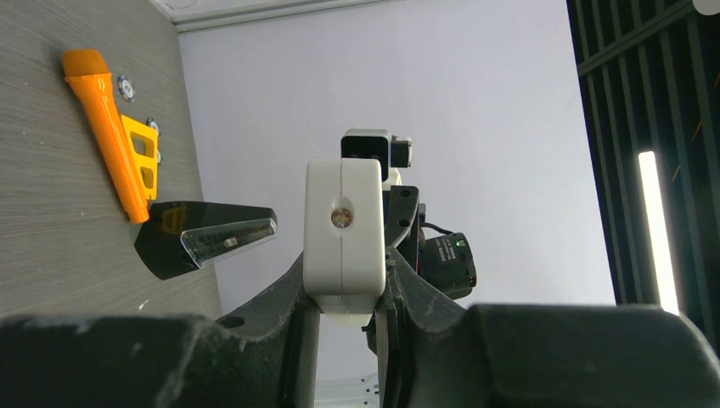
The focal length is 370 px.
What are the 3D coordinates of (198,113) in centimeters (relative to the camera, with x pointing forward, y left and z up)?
(85.0, 37.7, 21.3)

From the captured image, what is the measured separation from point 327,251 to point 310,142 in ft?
2.624

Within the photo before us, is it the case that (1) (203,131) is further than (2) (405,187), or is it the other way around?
(1) (203,131)

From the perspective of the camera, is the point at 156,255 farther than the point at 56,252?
Yes

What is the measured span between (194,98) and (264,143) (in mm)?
191

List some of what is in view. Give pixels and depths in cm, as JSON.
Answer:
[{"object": "remote", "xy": [342, 225], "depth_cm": 9.2}]

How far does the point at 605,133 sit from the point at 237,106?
2.526 metres

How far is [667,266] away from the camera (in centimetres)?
202.1

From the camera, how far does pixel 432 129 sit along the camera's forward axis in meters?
0.875

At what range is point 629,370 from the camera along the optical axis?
31mm

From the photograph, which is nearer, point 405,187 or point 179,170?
point 405,187

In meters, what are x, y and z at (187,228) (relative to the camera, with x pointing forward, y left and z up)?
(0.569, 0.269, -0.036)

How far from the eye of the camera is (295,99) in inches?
34.08

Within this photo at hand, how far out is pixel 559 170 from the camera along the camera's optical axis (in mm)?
882

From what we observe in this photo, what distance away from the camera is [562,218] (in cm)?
88.2

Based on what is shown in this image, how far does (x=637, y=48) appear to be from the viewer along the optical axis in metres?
2.163

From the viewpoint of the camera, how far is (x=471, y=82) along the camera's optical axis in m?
0.878

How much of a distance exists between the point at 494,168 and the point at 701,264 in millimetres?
1837
